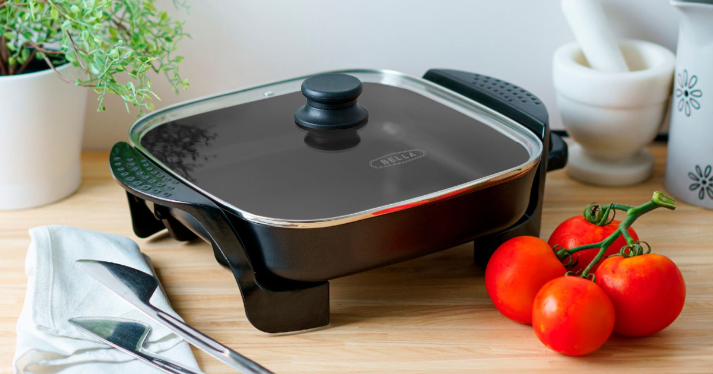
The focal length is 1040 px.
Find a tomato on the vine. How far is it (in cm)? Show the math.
Position in the image: (642, 292)
Edge pixels: (605, 260), (674, 319)
Apparent span = sqrt((674 - 605)^2 + (319 - 260)^2) = 91 px
True span ≈ 7.4 cm
Depth = focal length * true span / apparent span = 1040 * 7.4 / 91 = 84.6 cm
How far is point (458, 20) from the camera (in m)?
1.185
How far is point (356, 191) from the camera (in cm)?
85.4
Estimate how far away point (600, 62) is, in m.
1.082
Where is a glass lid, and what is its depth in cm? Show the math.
Position in the image: (335, 147)
Edge pixels: (138, 147), (540, 145)
Apparent span = sqrt((540 - 138)^2 + (147 - 145)^2) = 402 px
True span ≈ 35.7 cm
Depth = focal length * true span / apparent span = 1040 * 35.7 / 402 = 92.4 cm
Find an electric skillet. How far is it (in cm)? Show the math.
Position in the image: (338, 177)
Edge pixels: (131, 202), (566, 152)
Apparent span = sqrt((566 - 131)^2 + (202 - 152)^2) = 438 px
True span ≈ 37.6 cm
Depth = focal length * true span / apparent span = 1040 * 37.6 / 438 = 89.3 cm
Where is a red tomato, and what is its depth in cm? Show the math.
Position in the image: (587, 236)
Edge pixels: (549, 238), (637, 239)
Apparent span = sqrt((637 - 549)^2 + (239 - 238)^2) = 88 px
True span ≈ 7.6 cm
Depth = focal length * true span / apparent span = 1040 * 7.6 / 88 = 89.8 cm
